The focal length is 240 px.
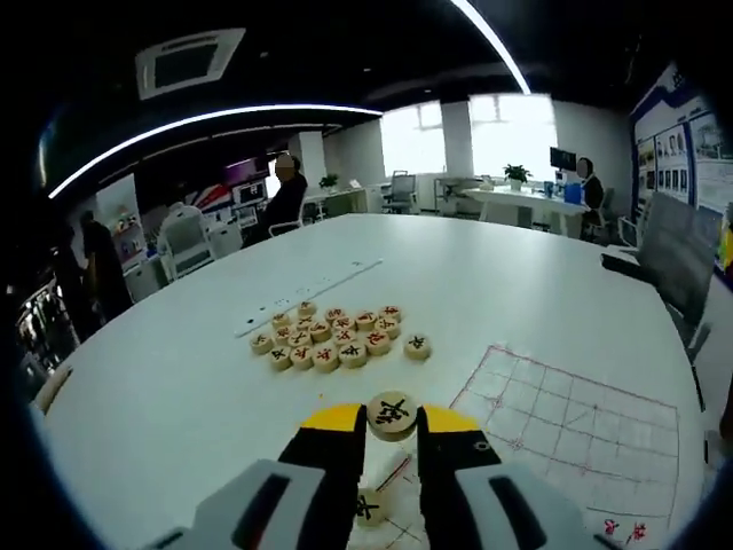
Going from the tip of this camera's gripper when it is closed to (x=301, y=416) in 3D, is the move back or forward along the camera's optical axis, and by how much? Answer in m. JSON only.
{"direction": "forward", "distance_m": 0.052}

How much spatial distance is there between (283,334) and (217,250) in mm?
2458

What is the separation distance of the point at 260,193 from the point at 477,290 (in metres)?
3.141

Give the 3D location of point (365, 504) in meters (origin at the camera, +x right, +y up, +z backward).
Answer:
(-0.011, -0.126, -0.107)

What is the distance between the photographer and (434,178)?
175.71 inches

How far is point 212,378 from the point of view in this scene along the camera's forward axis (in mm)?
215

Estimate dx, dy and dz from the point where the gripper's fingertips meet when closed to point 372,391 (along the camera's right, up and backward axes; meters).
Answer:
(-0.006, -0.030, -0.073)

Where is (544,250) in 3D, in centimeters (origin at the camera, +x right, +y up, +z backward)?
(36.7, 10.6, -45.8)

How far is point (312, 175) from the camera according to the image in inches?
213.96

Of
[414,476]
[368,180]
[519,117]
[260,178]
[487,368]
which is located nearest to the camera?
[414,476]

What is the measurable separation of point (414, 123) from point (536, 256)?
5344 mm

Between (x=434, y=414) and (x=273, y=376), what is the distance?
0.610 ft

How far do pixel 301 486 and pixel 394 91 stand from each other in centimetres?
522.2

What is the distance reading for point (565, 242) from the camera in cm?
50.3

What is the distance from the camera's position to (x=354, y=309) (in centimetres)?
32.1

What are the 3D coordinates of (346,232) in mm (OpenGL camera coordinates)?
(-117, 204, -743)

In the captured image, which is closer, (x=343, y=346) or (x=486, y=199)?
(x=343, y=346)

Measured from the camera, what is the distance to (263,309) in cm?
34.6

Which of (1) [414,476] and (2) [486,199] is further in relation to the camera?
(2) [486,199]

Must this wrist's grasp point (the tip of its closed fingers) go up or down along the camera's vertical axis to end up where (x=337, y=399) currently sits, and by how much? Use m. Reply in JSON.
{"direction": "down", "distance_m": 0.037}

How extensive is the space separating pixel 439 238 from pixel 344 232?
31.9 cm

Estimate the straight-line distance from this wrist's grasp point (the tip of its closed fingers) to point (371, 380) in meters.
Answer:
0.088

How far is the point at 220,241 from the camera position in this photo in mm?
2248

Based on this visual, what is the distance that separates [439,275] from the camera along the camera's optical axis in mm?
386

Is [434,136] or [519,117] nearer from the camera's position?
[519,117]

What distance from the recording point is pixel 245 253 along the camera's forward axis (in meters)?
0.702

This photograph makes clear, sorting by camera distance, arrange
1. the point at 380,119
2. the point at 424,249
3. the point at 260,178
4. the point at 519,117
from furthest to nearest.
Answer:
1. the point at 380,119
2. the point at 519,117
3. the point at 260,178
4. the point at 424,249
